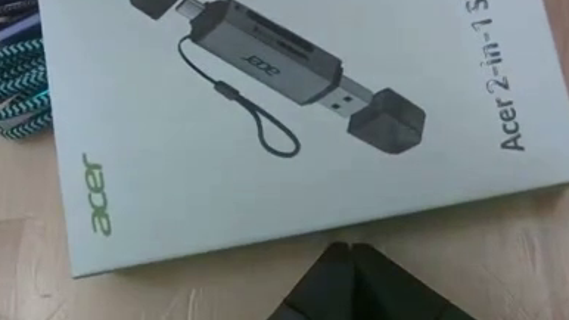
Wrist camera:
Prompt: what depth is pixel (224,294) at
Response: 118 millimeters

Prompt: Point to a flat white Acer card-reader box, then give the depth in mm.
Response: (304,72), 105 millimeters

Prompt: whats closer to the camera pixel (53,257) or pixel (515,37)
Response: pixel (515,37)

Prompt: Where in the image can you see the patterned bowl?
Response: not in view

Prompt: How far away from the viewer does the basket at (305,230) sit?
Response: no basket in view

